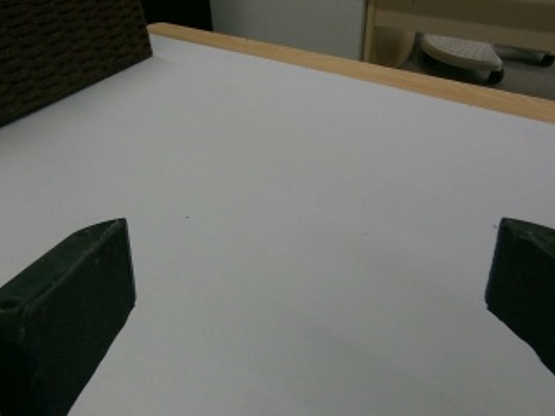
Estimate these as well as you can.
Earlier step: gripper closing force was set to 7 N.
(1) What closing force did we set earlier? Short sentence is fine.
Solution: The closing force was set to 7 N.
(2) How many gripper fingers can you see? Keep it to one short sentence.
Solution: Two gripper fingers are visible.
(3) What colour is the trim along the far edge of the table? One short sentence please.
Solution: The trim is a light wood tan.
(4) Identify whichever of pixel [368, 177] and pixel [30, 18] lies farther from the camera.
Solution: Pixel [30, 18].
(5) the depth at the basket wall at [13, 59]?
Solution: 39.3 cm.
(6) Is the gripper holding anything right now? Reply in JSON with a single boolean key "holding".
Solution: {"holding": false}
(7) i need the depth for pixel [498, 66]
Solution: 158.6 cm.
